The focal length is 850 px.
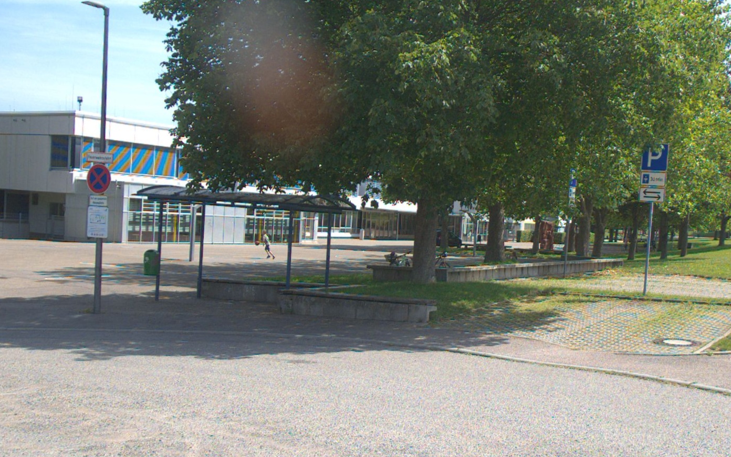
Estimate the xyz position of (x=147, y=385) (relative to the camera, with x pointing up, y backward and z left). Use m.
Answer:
(-1.75, -10.04, 2.53)

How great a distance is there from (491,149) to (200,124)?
20.6ft

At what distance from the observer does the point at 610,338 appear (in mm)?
14135

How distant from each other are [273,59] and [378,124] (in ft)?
8.87

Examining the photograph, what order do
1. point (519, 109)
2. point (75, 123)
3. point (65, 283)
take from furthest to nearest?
point (75, 123)
point (65, 283)
point (519, 109)

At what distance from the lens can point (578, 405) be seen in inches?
331

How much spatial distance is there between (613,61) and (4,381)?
10034 mm

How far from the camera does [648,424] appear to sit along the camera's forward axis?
24.2 ft

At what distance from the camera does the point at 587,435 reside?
7051mm

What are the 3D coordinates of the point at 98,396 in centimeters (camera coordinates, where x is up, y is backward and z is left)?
(-173, -935, 288)

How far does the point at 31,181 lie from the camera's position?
59770mm

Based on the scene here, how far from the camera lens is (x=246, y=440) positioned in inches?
278

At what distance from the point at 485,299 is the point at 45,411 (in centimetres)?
1124

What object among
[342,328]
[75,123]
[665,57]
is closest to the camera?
[665,57]

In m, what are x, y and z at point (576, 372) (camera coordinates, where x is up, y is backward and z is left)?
(-1.76, -10.72, -2.72)

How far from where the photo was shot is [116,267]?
108 ft

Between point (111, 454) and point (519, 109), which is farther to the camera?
point (519, 109)

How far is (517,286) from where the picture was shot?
807 inches

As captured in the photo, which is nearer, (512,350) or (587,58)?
(512,350)

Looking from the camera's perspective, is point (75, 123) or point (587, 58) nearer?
point (587, 58)

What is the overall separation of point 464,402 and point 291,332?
690cm

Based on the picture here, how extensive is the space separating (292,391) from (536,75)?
709 cm

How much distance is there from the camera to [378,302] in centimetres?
1654
